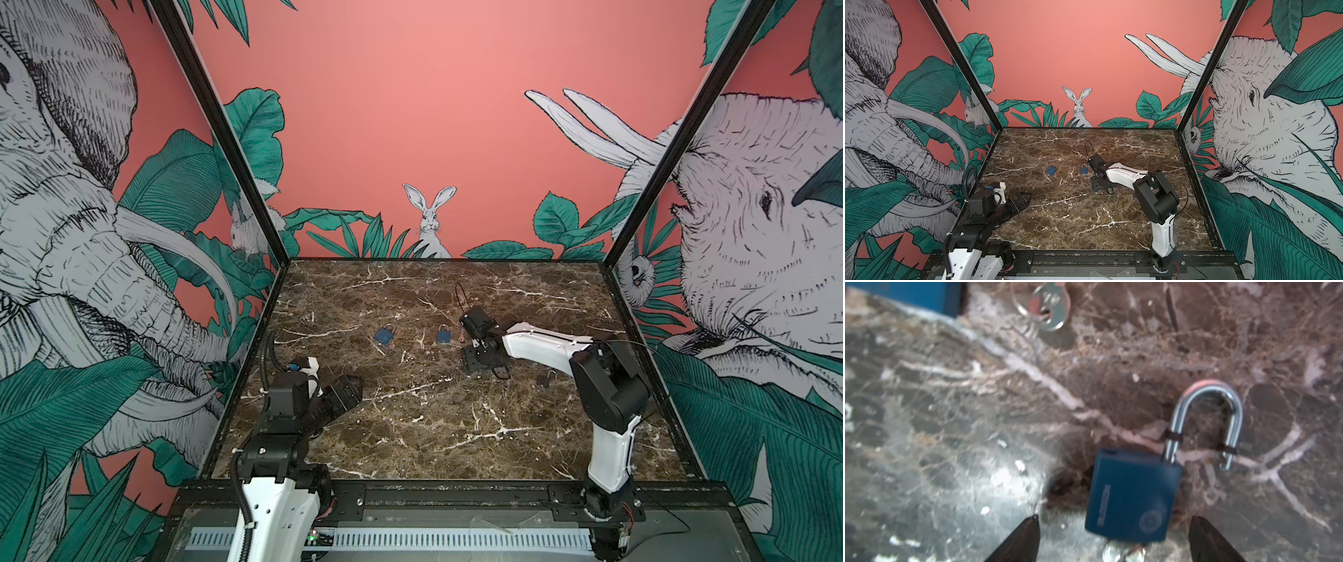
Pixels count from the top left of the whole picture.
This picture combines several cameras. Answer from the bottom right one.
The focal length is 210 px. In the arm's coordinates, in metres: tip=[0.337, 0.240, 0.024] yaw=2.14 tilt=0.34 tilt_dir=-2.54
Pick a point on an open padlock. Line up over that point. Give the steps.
Open padlock: at (1130, 497)
Where the gripper would land: (1111, 528)
Offset right in the picture ≈ 0.009 m
Offset up in the picture ≈ 0.017 m
Picture right, in the arm's axes = (cos(yaw), sin(yaw)) = (cos(2.14), sin(2.14)) = (-0.539, 0.842)
Picture up, in the arm's axes = (-sin(yaw), cos(yaw)) = (-0.842, -0.539)
Move = offset right × picture right + offset up × picture up = 0.009 × (-0.539, 0.842) + 0.017 × (-0.842, -0.539) = (-0.019, -0.002) m
Target = tip + move = (0.337, 0.240) + (-0.019, -0.002) = (0.318, 0.238) m
Distance to move = √((-0.019)² + (-0.002)²) = 0.019 m
Lined up to begin with (within 0.02 m)? 0.019 < 0.02, so yes
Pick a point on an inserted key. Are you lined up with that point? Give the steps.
Inserted key: at (1123, 561)
Where the gripper would land: (1111, 528)
Offset right in the picture ≈ 0.006 m
Offset up in the picture ≈ -0.024 m
Picture right, in the arm's axes = (cos(yaw), sin(yaw)) = (cos(2.14), sin(2.14)) = (-0.539, 0.842)
Picture up, in the arm's axes = (-sin(yaw), cos(yaw)) = (-0.842, -0.539)
Move = offset right × picture right + offset up × picture up = 0.006 × (-0.539, 0.842) + (-0.024) × (-0.842, -0.539) = (0.017, 0.018) m
Target = tip + move = (0.337, 0.240) + (0.017, 0.018) = (0.354, 0.258) m
Distance to move = √(0.017² + 0.018²) = 0.025 m
Lined up (within 0.02 m)? 0.025 ≥ 0.02, so no
